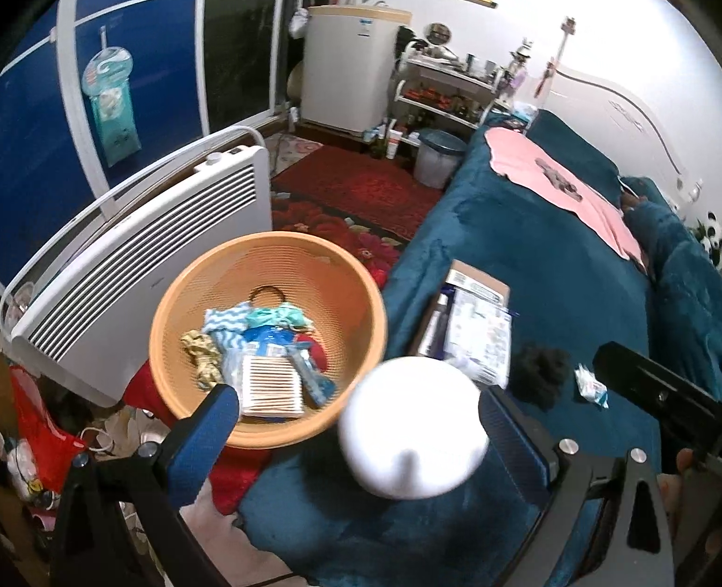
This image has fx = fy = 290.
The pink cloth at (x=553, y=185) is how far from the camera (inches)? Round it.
33 inches.
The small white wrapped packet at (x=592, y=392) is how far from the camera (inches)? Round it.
13 inches.
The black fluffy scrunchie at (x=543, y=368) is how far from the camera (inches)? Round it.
12 inches.
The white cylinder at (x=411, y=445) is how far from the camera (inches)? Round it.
6 inches.
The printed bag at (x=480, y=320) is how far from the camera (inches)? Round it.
10 inches.
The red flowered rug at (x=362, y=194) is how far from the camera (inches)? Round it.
52 inches.
